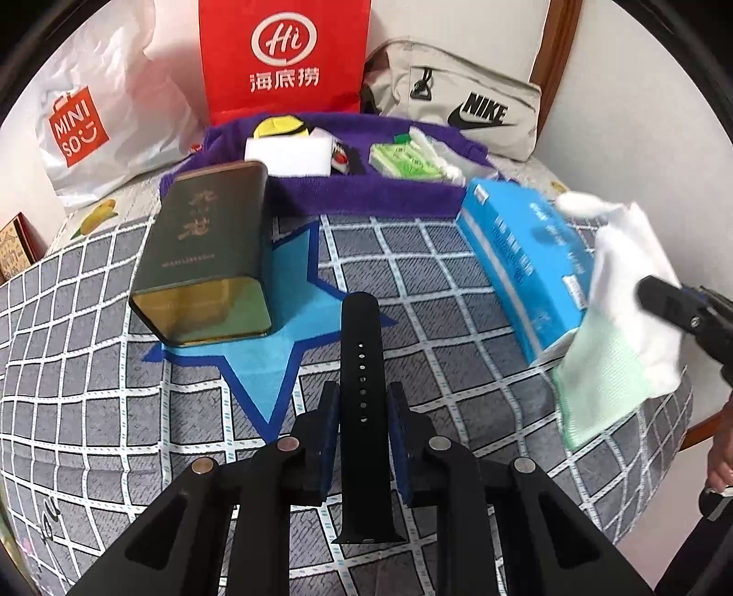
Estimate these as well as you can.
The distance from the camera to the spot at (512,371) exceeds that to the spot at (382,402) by six centimetres.
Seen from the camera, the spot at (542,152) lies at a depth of fifty-four centimetres.
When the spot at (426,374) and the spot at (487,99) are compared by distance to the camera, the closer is the spot at (426,374).
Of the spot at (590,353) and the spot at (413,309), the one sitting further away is the spot at (413,309).
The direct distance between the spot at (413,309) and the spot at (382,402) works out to nine centimetres.
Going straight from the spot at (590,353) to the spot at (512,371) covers six centimetres.
